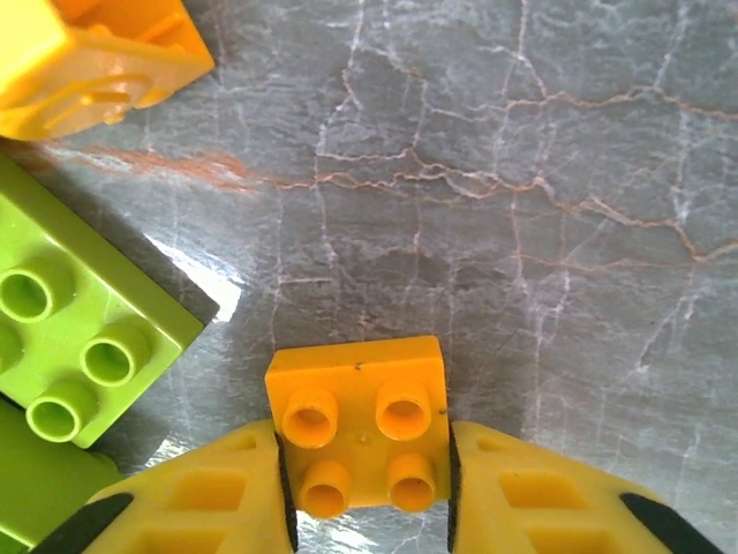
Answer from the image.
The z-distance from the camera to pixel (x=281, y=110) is 74 mm.
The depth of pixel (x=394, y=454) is 83 mm.
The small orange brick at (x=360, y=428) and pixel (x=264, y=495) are 23 mm apart.
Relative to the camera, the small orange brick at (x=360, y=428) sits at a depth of 82 mm.
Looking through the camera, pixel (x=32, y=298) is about 74 mm away.
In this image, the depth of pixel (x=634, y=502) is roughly 60 mm.
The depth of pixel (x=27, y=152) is 77 mm.
